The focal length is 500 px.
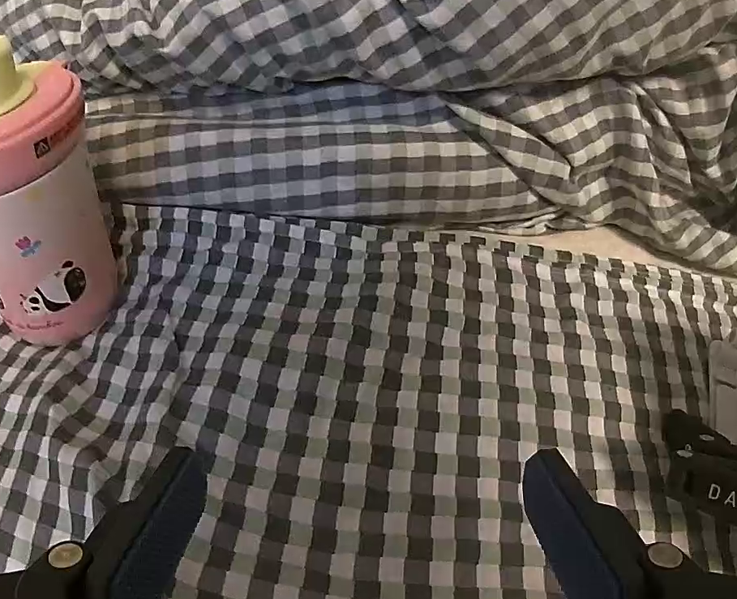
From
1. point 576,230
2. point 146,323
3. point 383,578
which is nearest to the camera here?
point 383,578

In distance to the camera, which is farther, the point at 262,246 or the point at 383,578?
the point at 262,246

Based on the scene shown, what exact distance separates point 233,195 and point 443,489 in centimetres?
19.8

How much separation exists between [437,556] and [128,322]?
19.8 cm

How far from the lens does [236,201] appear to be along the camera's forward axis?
0.936 feet

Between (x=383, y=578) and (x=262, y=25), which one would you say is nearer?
(x=383, y=578)

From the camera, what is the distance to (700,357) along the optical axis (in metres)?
0.25

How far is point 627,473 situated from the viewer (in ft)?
0.65

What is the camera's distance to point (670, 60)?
0.24 m

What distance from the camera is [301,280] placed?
27.0cm

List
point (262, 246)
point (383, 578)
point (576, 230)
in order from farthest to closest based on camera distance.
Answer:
point (576, 230) > point (262, 246) > point (383, 578)

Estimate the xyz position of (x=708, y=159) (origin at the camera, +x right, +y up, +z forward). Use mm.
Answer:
(231, 98, 274)

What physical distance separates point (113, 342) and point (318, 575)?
164mm

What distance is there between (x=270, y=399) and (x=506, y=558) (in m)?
0.12

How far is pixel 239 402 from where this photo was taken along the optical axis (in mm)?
216

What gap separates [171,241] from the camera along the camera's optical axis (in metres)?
0.29

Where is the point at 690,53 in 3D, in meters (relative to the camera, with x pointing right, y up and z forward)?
(0.194, 0.151, 0.230)

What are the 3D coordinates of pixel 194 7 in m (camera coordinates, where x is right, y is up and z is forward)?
(-0.088, 0.151, 0.215)

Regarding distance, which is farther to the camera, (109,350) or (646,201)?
(646,201)

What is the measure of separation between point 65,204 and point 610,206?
1.075ft

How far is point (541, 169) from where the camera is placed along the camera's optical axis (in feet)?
0.93

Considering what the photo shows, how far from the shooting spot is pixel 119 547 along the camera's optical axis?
63 mm

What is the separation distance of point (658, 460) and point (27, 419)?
30.4cm
